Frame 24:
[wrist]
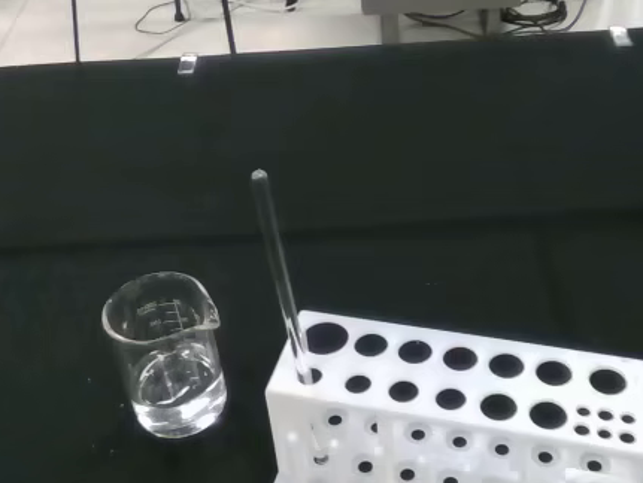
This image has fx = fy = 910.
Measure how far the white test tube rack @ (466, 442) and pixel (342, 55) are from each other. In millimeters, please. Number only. 602
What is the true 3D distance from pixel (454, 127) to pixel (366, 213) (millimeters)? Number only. 163
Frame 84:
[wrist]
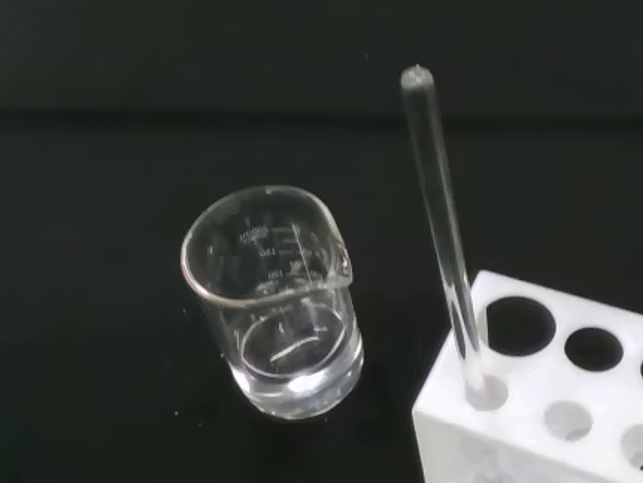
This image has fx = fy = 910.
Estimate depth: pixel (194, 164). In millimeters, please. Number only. 570
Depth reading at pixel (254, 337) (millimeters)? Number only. 397
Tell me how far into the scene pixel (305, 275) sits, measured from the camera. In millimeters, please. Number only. 450
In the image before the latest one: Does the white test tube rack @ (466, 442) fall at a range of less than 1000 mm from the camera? yes
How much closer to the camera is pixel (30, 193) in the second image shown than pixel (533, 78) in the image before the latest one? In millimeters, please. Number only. 395
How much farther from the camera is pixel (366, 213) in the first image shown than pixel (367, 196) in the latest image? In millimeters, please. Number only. 288
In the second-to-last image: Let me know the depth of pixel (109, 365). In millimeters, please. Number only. 703
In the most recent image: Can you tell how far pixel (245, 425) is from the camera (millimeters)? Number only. 445
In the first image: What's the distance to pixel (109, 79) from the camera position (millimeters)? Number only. 1036
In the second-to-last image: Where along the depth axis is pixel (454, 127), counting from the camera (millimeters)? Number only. 914
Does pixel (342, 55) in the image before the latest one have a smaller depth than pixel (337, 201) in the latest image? no
